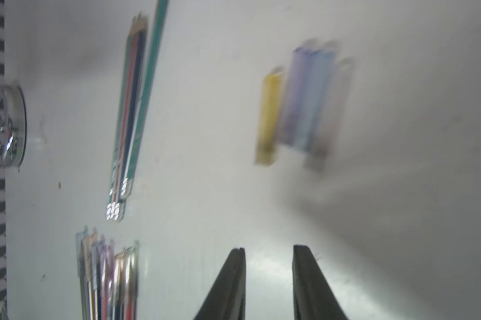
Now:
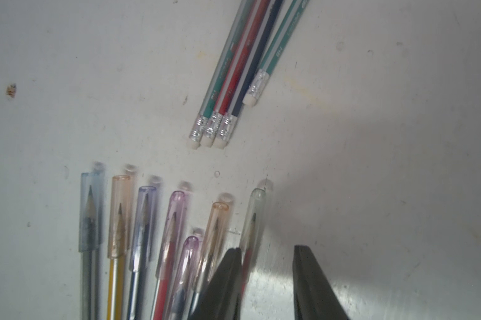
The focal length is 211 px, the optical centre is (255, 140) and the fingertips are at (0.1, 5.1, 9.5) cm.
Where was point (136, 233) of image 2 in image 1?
[94, 268]
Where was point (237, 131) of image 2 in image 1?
[125, 211]
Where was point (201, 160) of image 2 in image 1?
[115, 228]
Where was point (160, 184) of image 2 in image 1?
[104, 240]
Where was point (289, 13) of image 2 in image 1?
[134, 142]
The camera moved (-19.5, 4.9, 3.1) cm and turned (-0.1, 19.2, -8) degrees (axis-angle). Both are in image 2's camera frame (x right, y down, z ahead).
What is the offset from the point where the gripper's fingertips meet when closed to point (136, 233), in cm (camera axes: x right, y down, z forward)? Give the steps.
Match in image 1: (94, 268)
Lens distortion: small
Without the rotation = (94, 268) rotated by (0.1, -19.2, 8) degrees = (-93, 286)
Shift in x = -93 - 136 = -229 px
Pixels from centre = -93 - 255 = -348 px
Depth = (focal length * move right - pixels from centre * move ahead) / shift = (211 * (-19.5) - (-348) * 3.1) / (-229) = (-4114.5 - (-1078.8)) / (-229) = -3035.7 / (-229) = 13.3 cm
Right of the camera ~ -7.7 cm
Down from the camera ~ 5.5 cm
From the fingertips = (right, down, depth) - fingertips = (-7.7, 5.5, 13.3) - (0.1, 5.1, 9.5) = (-7.8, 0.4, 3.8) cm
Between the fingers? no
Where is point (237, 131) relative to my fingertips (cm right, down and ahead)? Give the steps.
Match in image 1: (125, 211)
Lens distortion: small
Without the rotation = (125, 211) rotated by (0.1, -19.2, 8) degrees = (-18, 204)
Shift in x = -18 - 237 = -255 px
Pixels from centre = -18 - 255 = -273 px
Depth = (focal length * move right - pixels from centre * move ahead) / shift = (211 * (-19.5) - (-273) * 3.1) / (-255) = (-4114.5 - (-846.3)) / (-255) = -3268.2 / (-255) = 12.8 cm
Right of the camera = (x - centre x) * depth / focal length = (237 - 255) * 12.8 / 211 = -1.1 cm
Down from the camera = (y - centre y) * depth / focal length = (131 - 140) * 12.8 / 211 = -0.5 cm
From the fingertips = (right, down, depth) - fingertips = (-1.1, -0.5, 12.8) - (0.1, 5.1, 9.5) = (-1.2, -5.6, 3.3) cm
Between the fingers? no
